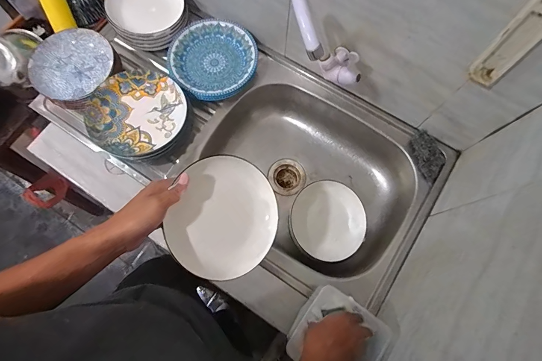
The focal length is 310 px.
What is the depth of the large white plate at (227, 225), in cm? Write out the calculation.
Endpoints: (220, 154), (220, 281)
True span ≈ 20.5 cm
Span in pixels = 281 − 154 = 127 px
Distance from the camera = focal length × true span ÷ span in pixels = 310 × 20.5 ÷ 127 = 50.0 cm
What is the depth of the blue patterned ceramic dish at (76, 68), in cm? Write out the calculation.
Endpoints: (27, 64), (114, 64)
True span ≈ 21.1 cm
Span in pixels = 114 − 27 = 87 px
Distance from the camera = focal length × true span ÷ span in pixels = 310 × 21.1 ÷ 87 = 75.2 cm
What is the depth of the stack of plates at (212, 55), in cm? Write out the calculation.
Endpoints: (166, 58), (258, 58)
True span ≈ 24.3 cm
Span in pixels = 258 − 166 = 92 px
Distance from the camera = focal length × true span ÷ span in pixels = 310 × 24.3 ÷ 92 = 81.9 cm
